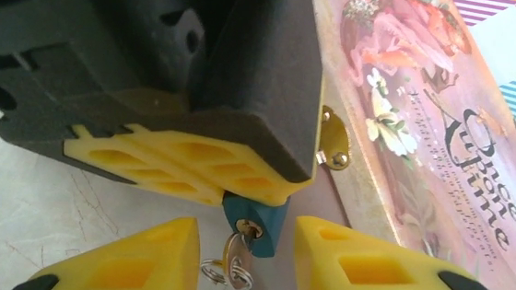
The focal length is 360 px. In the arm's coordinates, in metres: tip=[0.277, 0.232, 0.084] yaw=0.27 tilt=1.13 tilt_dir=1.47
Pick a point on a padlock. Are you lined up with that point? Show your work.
Padlock: pixel (263, 227)
Where the gripper would land if it went straight down: (238, 238)
Error right in the image ≈ 0.004 m
Error up in the image ≈ 0.002 m
Image right, in the arm's axes = (cos(yaw), sin(yaw)) = (cos(0.27), sin(0.27)) = (0.964, 0.267)
Image up, in the arm's axes = (-sin(yaw), cos(yaw)) = (-0.267, 0.964)
Move = error right · image right + error up · image up = 0.004 · (0.964, 0.267) + 0.002 · (-0.267, 0.964) = (0.003, 0.003) m
New position = tip + move = (0.277, 0.232) + (0.003, 0.003) = (0.280, 0.235) m
Length of the move = √(0.003² + 0.003²) = 0.004 m
Lined up (within 0.02 m)? 0.004 < 0.02, so yes
